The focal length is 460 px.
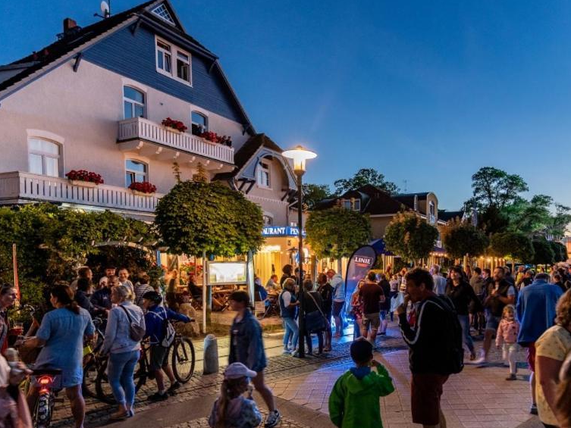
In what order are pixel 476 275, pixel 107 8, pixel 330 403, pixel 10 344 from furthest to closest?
pixel 107 8 → pixel 476 275 → pixel 10 344 → pixel 330 403

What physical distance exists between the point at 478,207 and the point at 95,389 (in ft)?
206

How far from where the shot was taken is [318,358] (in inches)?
361

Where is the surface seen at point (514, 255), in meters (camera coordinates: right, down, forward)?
(17.59, 3.20, 35.95)

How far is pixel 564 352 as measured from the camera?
3068mm

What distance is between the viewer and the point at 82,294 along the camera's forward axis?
763 cm

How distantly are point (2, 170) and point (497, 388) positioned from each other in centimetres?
1402

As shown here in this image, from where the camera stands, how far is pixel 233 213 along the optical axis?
12.5 m

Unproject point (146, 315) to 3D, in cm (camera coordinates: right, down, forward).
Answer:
(-204, 149, 672)

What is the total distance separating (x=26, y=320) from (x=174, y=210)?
4104 millimetres

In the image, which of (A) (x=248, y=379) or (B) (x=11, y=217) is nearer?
(A) (x=248, y=379)

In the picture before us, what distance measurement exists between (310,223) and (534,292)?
13916 mm

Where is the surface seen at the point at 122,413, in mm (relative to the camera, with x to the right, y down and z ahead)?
(-2098, 2571, 5894)

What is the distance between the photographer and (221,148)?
20381mm

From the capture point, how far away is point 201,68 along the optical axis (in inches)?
846

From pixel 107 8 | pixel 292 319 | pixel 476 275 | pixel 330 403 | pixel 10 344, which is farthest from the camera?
pixel 107 8

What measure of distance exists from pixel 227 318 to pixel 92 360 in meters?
6.35

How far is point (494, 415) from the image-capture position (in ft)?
19.2

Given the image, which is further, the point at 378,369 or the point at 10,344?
the point at 10,344

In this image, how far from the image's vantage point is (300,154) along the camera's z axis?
31.8 ft

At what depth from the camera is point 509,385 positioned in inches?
280

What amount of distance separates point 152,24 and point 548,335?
18.8 m

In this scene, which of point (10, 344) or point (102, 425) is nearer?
point (102, 425)
